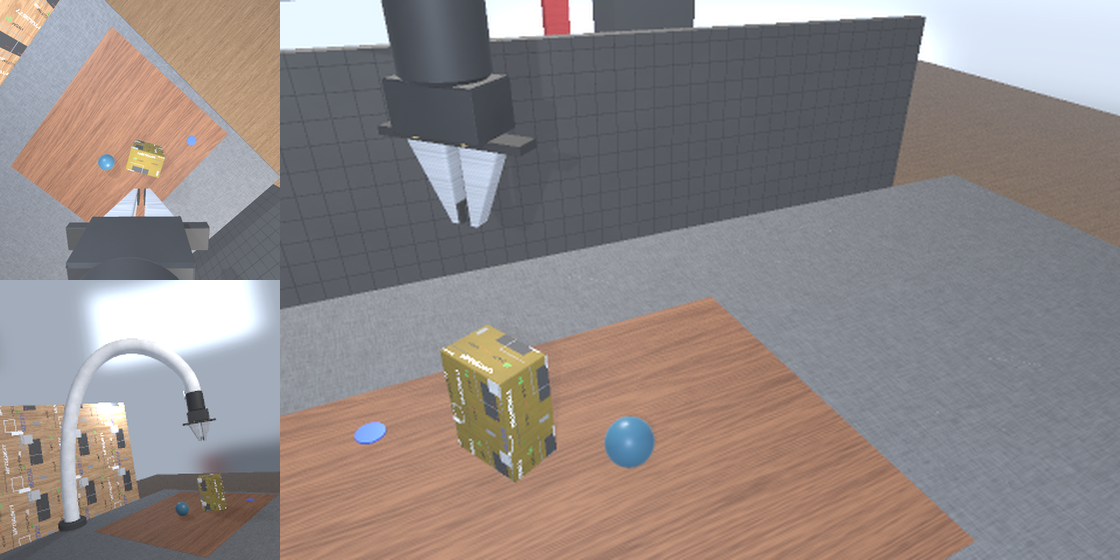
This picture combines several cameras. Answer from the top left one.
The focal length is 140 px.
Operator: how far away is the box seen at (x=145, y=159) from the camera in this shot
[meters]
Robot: 0.263 meters
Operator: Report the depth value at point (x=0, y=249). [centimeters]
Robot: 44.4 centimeters
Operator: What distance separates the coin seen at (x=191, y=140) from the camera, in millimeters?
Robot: 345 millimeters
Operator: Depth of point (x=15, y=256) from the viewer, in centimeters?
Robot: 44.4 centimeters
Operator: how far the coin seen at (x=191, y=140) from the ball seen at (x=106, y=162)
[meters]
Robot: 0.215 meters
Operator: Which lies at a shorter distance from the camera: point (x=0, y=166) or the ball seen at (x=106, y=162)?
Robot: the ball seen at (x=106, y=162)
